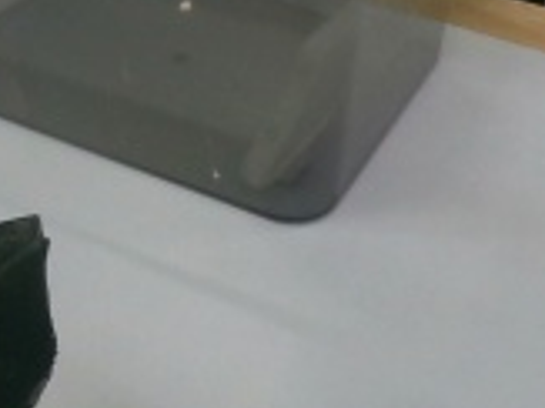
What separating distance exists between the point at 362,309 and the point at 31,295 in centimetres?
17.9

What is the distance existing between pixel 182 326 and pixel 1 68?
14.2cm

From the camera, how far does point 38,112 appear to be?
1.021ft

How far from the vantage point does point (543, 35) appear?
446 mm

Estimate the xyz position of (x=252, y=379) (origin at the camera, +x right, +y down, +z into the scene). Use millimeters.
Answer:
(-6, 55, 228)

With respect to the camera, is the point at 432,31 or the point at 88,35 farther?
the point at 432,31

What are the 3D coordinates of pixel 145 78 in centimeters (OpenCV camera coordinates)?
(-4.6, -4.6, 26.8)

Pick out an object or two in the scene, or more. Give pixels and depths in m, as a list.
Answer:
- box (81,1): 0.260 m

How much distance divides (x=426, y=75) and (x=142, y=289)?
181 mm

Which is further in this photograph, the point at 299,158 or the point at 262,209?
the point at 262,209

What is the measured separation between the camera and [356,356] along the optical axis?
0.771 ft

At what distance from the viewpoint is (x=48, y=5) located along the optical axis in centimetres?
26.9

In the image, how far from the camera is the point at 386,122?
0.314 meters

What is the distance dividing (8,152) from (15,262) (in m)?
0.247

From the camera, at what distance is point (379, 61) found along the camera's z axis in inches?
10.53

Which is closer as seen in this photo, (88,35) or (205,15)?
(205,15)

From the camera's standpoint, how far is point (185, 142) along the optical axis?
0.913ft

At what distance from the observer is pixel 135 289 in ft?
0.836
